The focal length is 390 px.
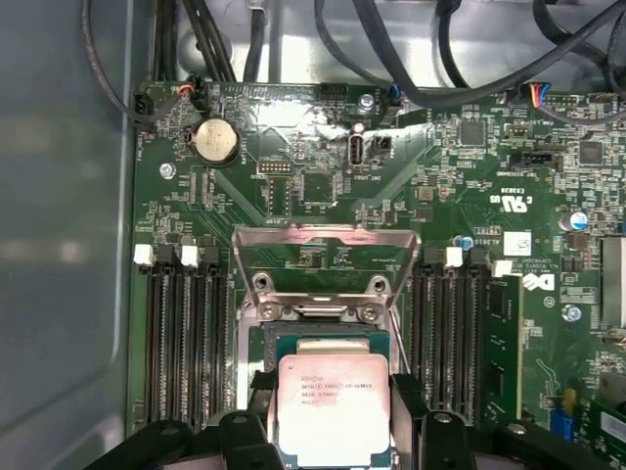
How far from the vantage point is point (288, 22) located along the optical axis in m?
0.205

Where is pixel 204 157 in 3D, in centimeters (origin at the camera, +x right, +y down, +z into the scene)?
(-5.1, -3.9, 18.2)

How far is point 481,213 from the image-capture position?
0.618 ft

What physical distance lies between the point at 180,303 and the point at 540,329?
6.87 inches

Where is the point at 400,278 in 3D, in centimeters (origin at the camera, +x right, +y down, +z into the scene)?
(4.2, 1.9, 18.7)

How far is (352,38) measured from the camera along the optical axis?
204 mm

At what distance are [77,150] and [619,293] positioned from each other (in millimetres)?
244

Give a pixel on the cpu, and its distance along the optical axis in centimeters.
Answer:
(333, 409), 14.3 centimeters

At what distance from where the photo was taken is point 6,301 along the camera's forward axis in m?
0.115

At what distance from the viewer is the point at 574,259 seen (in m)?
0.186

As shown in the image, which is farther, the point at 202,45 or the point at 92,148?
the point at 202,45

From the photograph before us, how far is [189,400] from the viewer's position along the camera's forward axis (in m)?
0.184

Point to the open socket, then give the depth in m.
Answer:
(293, 328), 0.152 m

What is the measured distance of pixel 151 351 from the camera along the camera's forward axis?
7.22 inches

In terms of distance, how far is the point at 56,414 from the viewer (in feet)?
0.454

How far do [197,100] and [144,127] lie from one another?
1.29 inches

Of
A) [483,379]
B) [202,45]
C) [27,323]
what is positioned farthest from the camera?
[202,45]

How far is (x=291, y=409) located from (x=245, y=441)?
5.0cm

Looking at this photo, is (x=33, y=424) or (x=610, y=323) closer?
(x=33, y=424)
